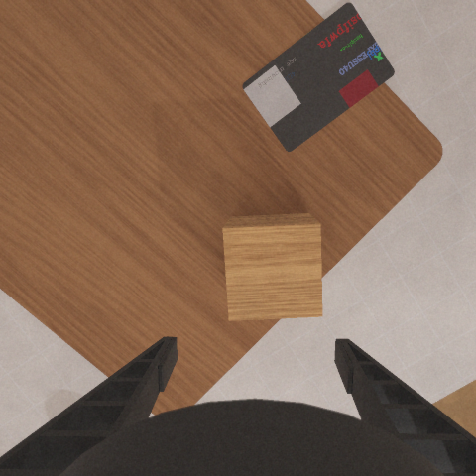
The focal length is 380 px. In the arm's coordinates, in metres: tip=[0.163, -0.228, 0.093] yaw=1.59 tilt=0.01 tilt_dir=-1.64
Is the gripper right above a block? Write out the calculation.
Block: pixel (273, 267)
Spot straight below the gripper: (258, 291)
Gap right in the image ≈ 0.008 m
Gap up in the image ≈ 0.015 m
Image right, in the arm's axes = (cos(yaw), sin(yaw)) = (cos(1.59), sin(1.59)) = (-0.019, 1.000)
Image up, in the arm's axes = (-sin(yaw), cos(yaw)) = (-1.000, -0.019)
Move = gap right × image right + gap up × image up = 0.008 × (-0.019, 1.000) + 0.015 × (-1.000, -0.019) = (-0.015, 0.008) m
Goal = tip + move = (0.163, -0.228) + (-0.015, 0.008) = (0.148, -0.220) m
Length of the move = √((-0.015)² + 0.008²) = 0.017 m
Lined up (within 0.02 m)? 0.017 < 0.02, so yes
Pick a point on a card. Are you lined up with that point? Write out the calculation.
Card: pixel (318, 77)
Spot straight below the gripper: (258, 291)
Gap right in the image ≈ 0.037 m
Gap up in the image ≈ 0.128 m
Image right, in the arm's axes = (cos(yaw), sin(yaw)) = (cos(1.59), sin(1.59)) = (-0.019, 1.000)
Image up, in the arm's axes = (-sin(yaw), cos(yaw)) = (-1.000, -0.019)
Move = gap right × image right + gap up × image up = 0.037 × (-0.019, 1.000) + 0.128 × (-1.000, -0.019) = (-0.129, 0.035) m
Goal = tip + move = (0.163, -0.228) + (-0.129, 0.035) = (0.034, -0.193) m
Length of the move = √((-0.129)² + 0.035²) = 0.134 m
Lined up (within 0.02 m)? 0.134 ≥ 0.02, so no
